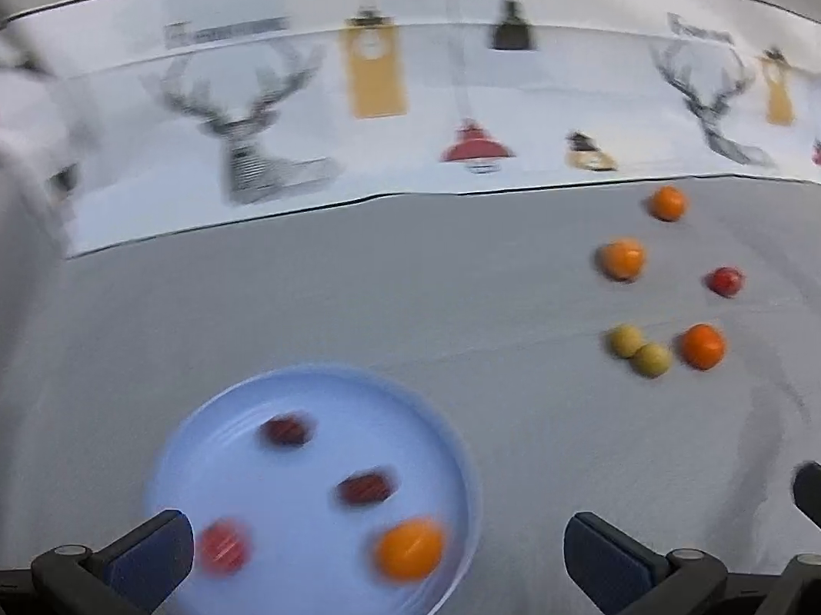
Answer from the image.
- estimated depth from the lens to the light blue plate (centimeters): 30.7
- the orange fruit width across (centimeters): 4.1
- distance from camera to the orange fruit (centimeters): 30.9
